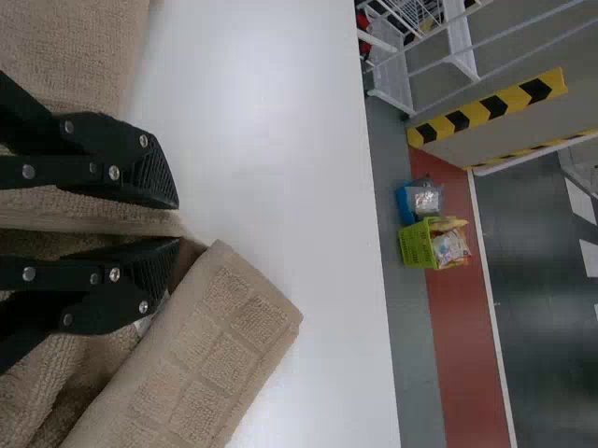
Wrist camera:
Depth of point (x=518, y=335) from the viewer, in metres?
It's roughly 2.84 metres from the lens.
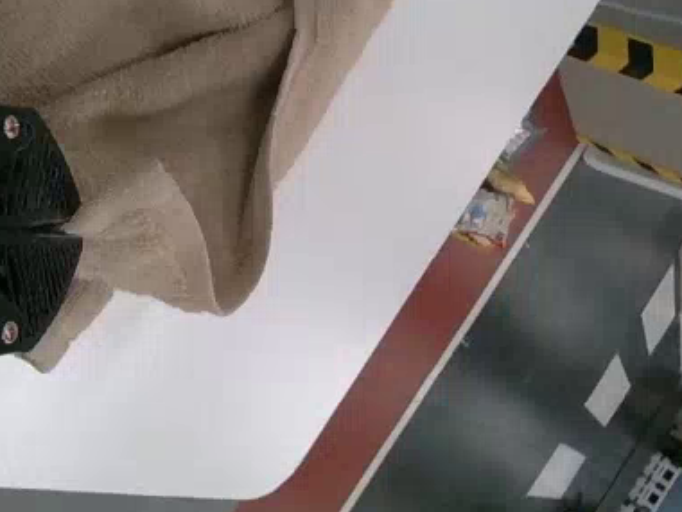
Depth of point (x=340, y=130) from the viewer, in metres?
It's roughly 0.40 metres from the lens.
